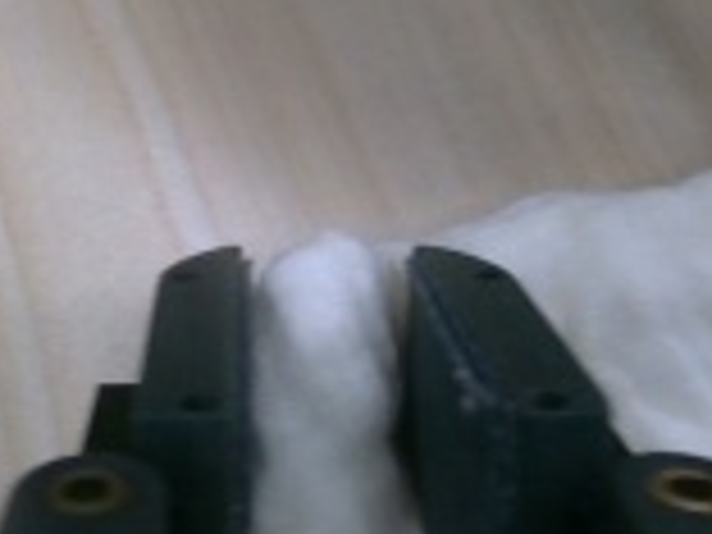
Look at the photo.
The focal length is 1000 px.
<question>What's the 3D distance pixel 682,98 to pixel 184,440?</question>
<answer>9.6 cm</answer>
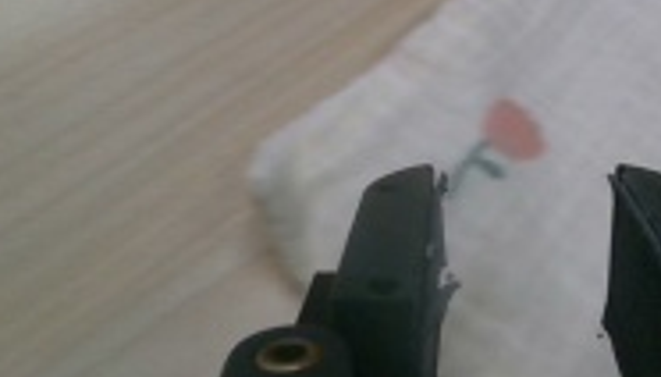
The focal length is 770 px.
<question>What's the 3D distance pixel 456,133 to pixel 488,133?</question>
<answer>0.7 cm</answer>
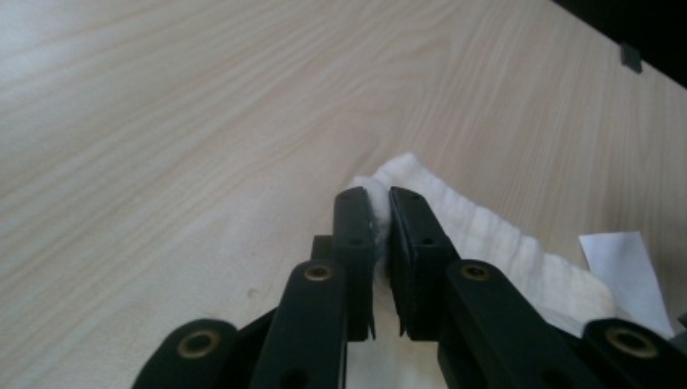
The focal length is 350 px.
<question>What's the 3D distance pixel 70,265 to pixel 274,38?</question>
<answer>15.0 cm</answer>
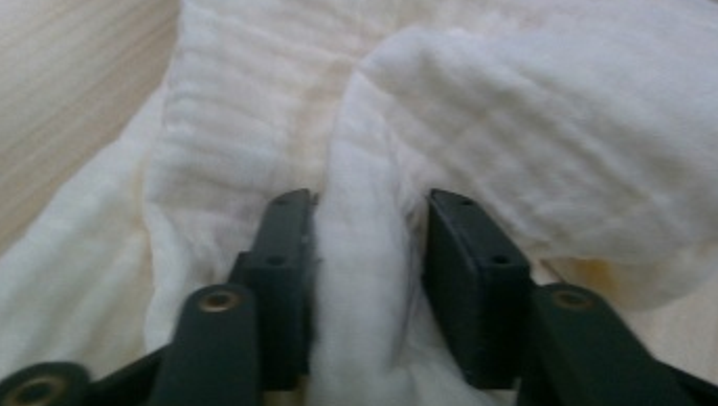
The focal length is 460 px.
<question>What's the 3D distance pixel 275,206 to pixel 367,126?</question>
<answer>3.3 cm</answer>
